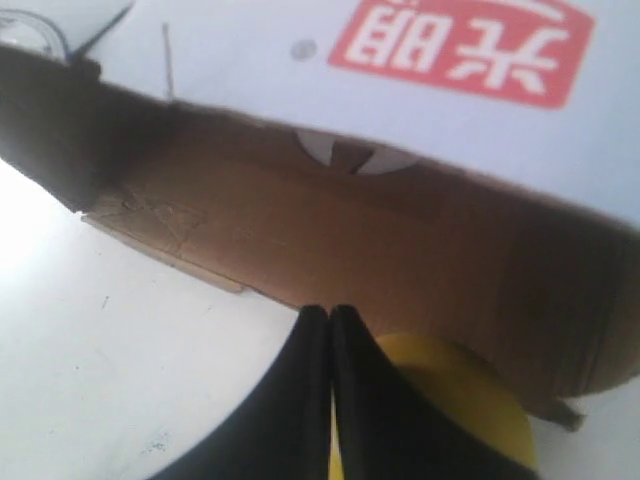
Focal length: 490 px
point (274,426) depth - 0.07 meters.
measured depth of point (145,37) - 0.08 meters.
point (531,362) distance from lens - 0.16 meters.
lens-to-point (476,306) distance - 0.18 meters.
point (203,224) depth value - 0.22 meters.
